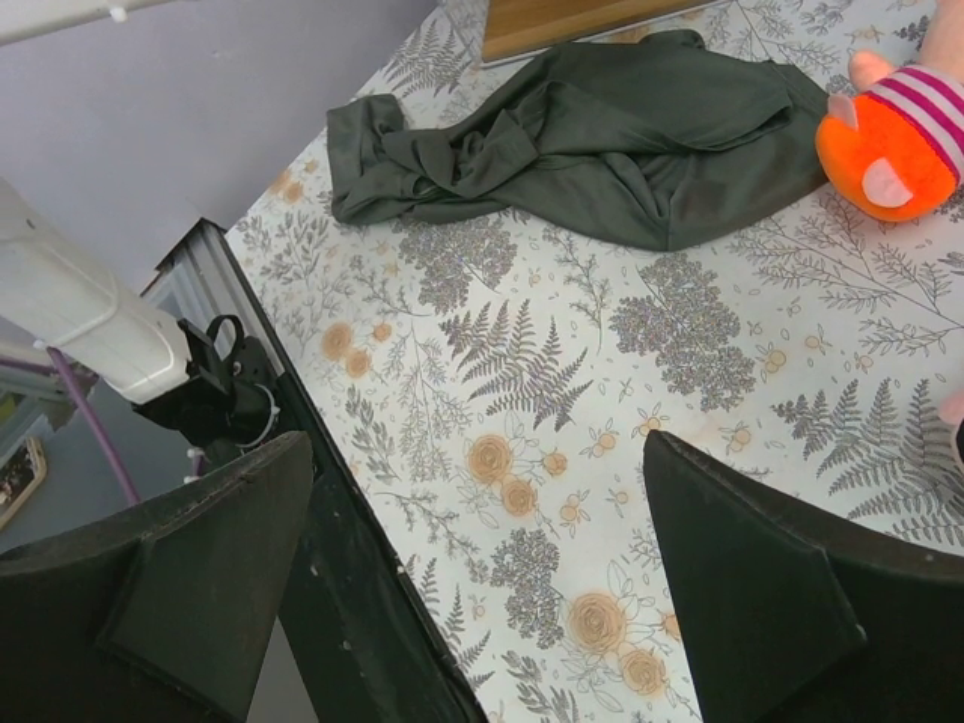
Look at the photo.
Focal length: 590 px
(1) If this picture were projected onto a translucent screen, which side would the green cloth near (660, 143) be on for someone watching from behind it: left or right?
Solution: left
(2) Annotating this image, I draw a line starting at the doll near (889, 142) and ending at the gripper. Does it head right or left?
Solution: left
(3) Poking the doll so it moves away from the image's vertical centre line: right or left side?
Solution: left
